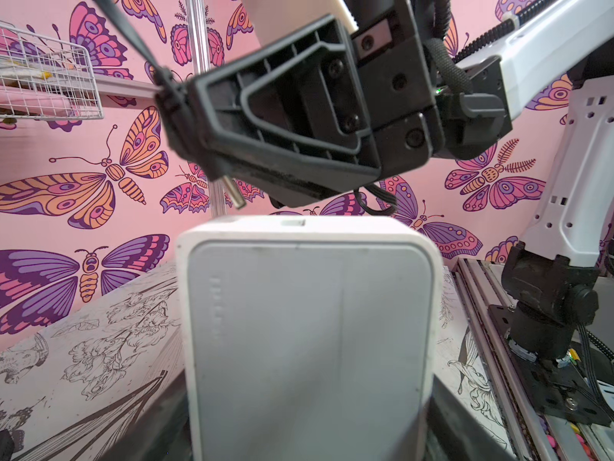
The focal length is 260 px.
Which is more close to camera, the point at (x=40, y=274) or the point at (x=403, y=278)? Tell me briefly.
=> The point at (x=403, y=278), by the look of it.
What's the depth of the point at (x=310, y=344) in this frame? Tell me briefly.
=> 2.9 inches, roughly.
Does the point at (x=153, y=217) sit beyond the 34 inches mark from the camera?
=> Nope
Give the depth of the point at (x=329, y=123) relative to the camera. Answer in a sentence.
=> It's roughly 4.2 inches from the lens.
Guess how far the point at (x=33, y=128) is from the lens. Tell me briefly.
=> Close to 17.0 inches.
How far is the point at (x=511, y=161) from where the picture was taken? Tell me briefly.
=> 22.7 inches, roughly.
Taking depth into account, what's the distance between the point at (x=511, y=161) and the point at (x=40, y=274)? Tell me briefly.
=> About 37.8 inches apart.
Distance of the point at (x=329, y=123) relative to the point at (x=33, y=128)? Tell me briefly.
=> Roughly 23.2 inches in a straight line.
